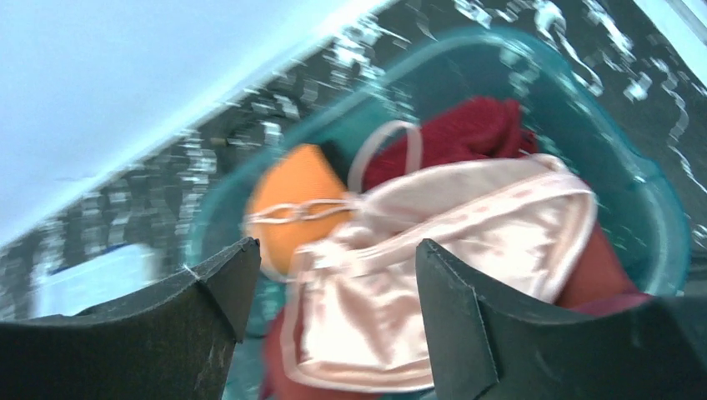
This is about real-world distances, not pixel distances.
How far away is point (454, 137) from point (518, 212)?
0.267 ft

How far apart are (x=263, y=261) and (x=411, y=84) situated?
215 millimetres

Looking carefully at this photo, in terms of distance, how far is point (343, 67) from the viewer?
1.413 feet

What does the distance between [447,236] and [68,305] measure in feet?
1.678

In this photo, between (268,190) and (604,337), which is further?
(268,190)

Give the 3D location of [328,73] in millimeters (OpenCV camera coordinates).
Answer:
(-31, -158, 437)

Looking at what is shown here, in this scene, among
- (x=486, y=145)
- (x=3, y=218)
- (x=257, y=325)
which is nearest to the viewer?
(x=486, y=145)

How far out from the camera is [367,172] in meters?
0.325

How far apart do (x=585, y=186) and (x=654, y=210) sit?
39 millimetres

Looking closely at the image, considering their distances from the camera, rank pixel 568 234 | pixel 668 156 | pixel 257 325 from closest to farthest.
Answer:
pixel 568 234 < pixel 668 156 < pixel 257 325

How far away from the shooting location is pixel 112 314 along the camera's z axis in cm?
7.1

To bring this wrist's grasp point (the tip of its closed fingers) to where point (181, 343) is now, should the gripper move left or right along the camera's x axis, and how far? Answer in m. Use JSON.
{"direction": "left", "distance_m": 0.031}

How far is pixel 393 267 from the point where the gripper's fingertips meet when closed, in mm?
115

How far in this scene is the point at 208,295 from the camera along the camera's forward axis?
0.096m

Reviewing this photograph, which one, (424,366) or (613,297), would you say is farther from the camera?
(424,366)

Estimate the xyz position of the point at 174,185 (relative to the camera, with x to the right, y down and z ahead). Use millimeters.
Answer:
(-252, -26, 505)

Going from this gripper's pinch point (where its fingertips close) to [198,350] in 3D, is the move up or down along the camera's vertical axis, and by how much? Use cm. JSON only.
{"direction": "down", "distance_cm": 1.9}

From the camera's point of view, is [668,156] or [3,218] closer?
[668,156]

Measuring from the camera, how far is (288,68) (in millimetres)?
467

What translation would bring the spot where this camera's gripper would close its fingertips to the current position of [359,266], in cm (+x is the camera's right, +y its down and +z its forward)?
(1.2, 2.8, 11.2)

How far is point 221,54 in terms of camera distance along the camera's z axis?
459 mm

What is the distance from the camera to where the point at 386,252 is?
9.85 inches

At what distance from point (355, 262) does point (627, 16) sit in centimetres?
32.3

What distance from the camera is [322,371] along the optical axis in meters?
0.282

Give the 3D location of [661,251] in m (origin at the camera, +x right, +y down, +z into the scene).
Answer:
(0.175, 0.027, 0.204)

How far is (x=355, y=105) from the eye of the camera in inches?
12.66

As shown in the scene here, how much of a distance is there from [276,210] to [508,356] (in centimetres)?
27.1
